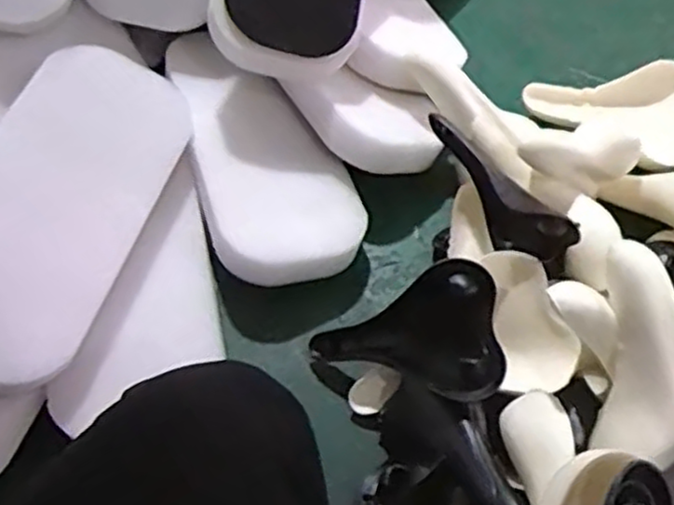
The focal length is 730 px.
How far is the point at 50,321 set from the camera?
0.831 m

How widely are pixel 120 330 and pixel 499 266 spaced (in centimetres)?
45.1

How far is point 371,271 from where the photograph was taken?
976mm

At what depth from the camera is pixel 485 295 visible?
0.759m

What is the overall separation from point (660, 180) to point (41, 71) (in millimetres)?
805

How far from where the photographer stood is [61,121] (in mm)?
872

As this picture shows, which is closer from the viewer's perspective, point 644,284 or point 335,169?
point 644,284

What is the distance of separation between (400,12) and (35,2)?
0.496 metres

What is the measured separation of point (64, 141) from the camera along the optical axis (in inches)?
33.94

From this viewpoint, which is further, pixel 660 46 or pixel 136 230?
pixel 660 46

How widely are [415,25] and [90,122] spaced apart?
0.489 metres

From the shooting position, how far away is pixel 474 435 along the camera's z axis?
737 mm

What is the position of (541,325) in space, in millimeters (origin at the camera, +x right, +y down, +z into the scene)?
(229, 81, 807)

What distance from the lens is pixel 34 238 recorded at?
83.7 cm

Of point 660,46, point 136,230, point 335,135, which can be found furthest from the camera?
point 660,46

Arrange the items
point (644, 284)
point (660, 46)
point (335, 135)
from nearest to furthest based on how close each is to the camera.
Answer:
point (644, 284) < point (335, 135) < point (660, 46)

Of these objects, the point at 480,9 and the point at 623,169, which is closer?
the point at 623,169

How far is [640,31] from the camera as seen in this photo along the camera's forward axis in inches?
48.01

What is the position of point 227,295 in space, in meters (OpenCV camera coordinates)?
(-0.141, 0.055, 0.946)

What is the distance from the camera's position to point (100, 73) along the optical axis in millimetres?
910

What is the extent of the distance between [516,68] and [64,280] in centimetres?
76.2

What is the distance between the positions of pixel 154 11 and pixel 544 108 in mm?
590

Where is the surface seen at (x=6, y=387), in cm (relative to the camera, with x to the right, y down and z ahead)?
(-35.6, 14.6, 79.9)
